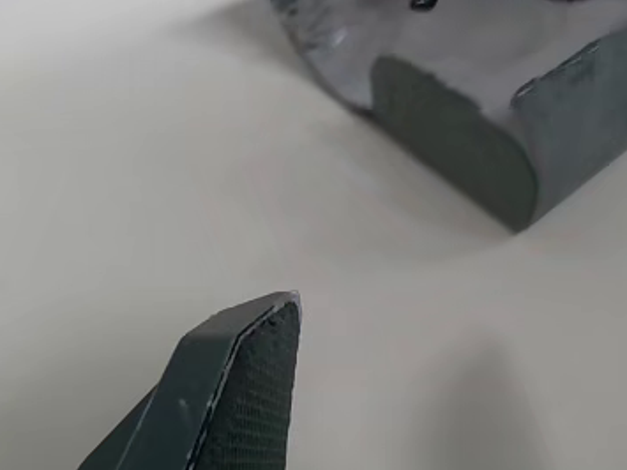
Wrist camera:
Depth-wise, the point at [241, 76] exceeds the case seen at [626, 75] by 52 millimeters.
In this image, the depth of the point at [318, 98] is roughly 201 millimeters.
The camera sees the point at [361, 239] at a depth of 165 millimeters.
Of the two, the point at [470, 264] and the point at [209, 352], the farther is the point at [470, 264].
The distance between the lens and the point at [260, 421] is 82 millimeters.
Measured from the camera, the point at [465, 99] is 156 millimeters away.
